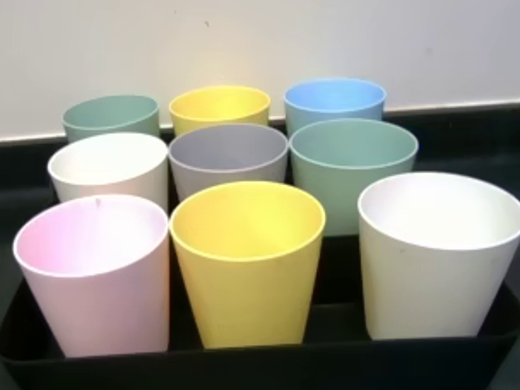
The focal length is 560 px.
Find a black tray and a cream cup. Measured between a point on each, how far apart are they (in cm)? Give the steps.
Black tray: at (252, 373), depth ≈ 28.1 cm
Cream cup: at (440, 250), depth ≈ 25.6 cm
Difference across the image ≈ 10.6 cm
Depth difference = 28.1 − 25.6 = 2.5 cm
Total distance = √(difference across the image² + depth difference²) = √(10.6² + 2.5²) = 10.9 cm
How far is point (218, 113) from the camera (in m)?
0.480
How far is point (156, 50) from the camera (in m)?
0.479
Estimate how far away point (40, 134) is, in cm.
51.2
